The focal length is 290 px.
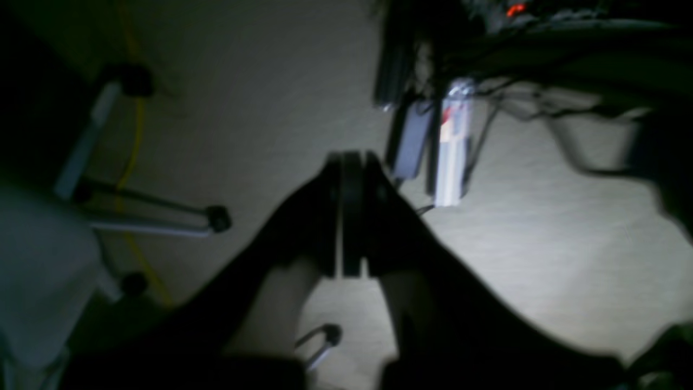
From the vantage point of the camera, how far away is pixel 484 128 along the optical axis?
0.402m

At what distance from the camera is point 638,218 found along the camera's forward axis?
1.427 ft

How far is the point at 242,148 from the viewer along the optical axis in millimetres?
463

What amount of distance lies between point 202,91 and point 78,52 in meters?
0.187

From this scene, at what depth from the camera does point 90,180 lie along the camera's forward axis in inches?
19.60

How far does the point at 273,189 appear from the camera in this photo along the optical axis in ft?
1.603

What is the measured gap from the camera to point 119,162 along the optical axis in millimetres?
482

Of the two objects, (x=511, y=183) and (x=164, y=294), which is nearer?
(x=511, y=183)

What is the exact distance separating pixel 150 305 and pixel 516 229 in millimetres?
692

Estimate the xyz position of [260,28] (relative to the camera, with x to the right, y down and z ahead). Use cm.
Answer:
(-12.6, -23.1, 40.0)

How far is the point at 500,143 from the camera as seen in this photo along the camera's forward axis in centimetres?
40.8

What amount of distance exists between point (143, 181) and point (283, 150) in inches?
9.80

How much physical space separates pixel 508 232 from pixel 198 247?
1.718 feet

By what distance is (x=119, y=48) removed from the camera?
0.418m

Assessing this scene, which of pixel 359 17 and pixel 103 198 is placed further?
pixel 103 198

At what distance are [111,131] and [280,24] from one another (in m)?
0.320

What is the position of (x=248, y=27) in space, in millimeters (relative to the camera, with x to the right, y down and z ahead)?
(-142, -233, 399)

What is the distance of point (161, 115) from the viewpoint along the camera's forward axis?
1.473ft

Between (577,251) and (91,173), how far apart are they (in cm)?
80.9

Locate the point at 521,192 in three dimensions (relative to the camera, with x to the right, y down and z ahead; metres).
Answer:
(0.250, -0.009, 0.434)

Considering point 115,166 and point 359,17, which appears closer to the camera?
point 359,17
